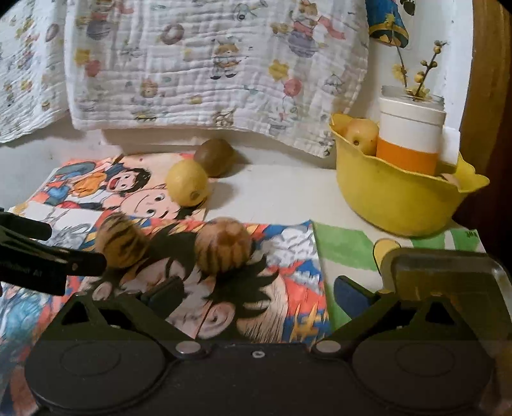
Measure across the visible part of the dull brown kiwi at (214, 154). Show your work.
Actual size ≈ 5.6 cm
Edge pixels: (203, 142), (227, 170)
Size in pixels = √((227 - 203)² + (170 - 142)²) = 37 px
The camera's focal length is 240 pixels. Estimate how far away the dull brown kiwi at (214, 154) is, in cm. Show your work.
Depth = focal length · actual size / size in pixels = 240 · 5.6 / 37 = 36.3 cm
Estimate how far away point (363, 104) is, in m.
0.31
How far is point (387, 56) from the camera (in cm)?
25.5
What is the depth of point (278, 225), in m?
0.27
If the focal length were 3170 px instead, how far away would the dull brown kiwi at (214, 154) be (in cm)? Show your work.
Depth = focal length · actual size / size in pixels = 3170 · 5.6 / 37 = 479.8 cm
